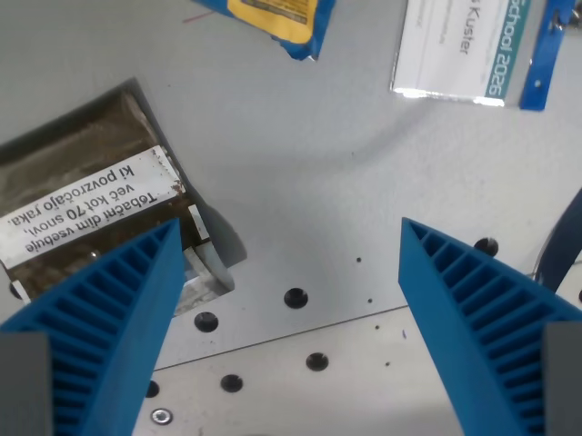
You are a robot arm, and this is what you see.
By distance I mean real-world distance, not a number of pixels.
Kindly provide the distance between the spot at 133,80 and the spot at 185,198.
82 millimetres.
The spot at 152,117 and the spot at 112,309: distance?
260 millimetres.
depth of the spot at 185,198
372 millimetres.
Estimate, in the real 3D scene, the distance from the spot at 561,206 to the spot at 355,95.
165 millimetres.
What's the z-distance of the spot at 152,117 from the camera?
353 millimetres.
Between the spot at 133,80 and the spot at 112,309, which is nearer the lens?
The spot at 112,309.
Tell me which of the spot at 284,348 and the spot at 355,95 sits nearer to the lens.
The spot at 355,95.
